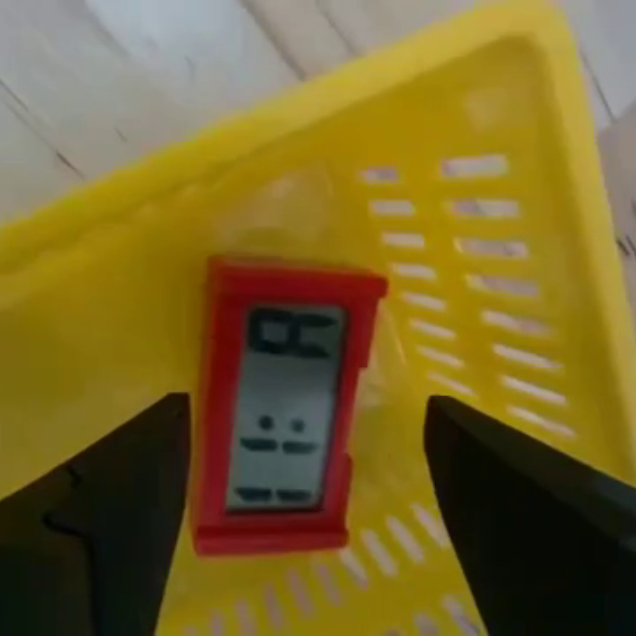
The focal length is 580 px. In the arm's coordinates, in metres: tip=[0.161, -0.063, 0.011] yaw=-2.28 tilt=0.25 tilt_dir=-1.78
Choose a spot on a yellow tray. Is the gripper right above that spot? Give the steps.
Yellow tray: pixel (493, 106)
Spot straight below the gripper: (293, 396)
Gap right in the picture: about 0.015 m
Gap up in the picture: about 0.054 m
Picture right, in the arm's axes = (cos(yaw), sin(yaw)) = (cos(-2.28), sin(-2.28)) = (-0.651, -0.759)
Picture up, in the arm's axes = (-sin(yaw), cos(yaw)) = (0.759, -0.651)
Move = gap right * picture right + gap up * picture up = 0.015 * (-0.651, -0.759) + 0.054 * (0.759, -0.651) = (0.031, -0.047) m
New position = tip + move = (0.161, -0.063) + (0.031, -0.047) = (0.192, -0.110) m
Length of the move = sqrt(0.031^2 + (-0.047)^2) = 0.056 m
Lined up (within 0.02 m)? 0.056 >= 0.02, so no
